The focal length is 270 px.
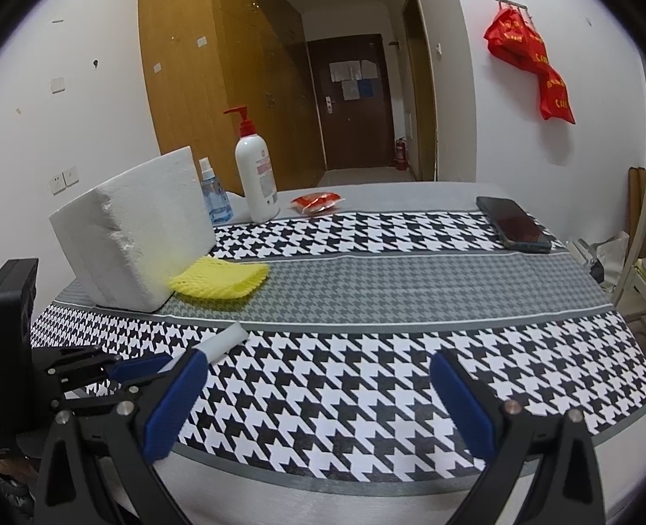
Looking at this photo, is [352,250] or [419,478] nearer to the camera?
[419,478]

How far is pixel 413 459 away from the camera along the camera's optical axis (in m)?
0.111

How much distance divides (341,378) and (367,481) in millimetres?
75

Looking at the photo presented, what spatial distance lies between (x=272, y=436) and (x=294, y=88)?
9.649ft

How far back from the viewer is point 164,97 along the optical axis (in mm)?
1170

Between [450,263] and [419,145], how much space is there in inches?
102.74

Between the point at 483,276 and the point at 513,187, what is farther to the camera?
the point at 513,187

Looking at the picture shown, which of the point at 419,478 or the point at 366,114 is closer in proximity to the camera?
the point at 419,478

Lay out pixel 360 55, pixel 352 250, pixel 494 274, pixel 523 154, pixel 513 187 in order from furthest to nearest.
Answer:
pixel 360 55 > pixel 513 187 > pixel 523 154 > pixel 352 250 > pixel 494 274

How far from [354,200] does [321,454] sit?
0.394m

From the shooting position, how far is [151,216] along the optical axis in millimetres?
247

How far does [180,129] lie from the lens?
1287 mm

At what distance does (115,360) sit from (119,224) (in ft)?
0.440

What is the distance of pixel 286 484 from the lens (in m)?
0.107

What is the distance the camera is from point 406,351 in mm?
178

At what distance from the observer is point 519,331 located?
16.7cm

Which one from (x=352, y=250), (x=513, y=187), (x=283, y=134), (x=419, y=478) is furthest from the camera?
(x=283, y=134)

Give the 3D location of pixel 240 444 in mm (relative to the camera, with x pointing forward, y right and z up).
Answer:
(131, -51, -113)

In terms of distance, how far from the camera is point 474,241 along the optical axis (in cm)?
28.9

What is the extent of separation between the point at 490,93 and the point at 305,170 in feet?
6.841

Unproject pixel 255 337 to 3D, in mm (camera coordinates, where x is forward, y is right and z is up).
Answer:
(212, -57, -63)

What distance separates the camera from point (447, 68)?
1.116 m

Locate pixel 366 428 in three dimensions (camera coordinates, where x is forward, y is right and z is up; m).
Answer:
(0.133, 0.026, -0.098)
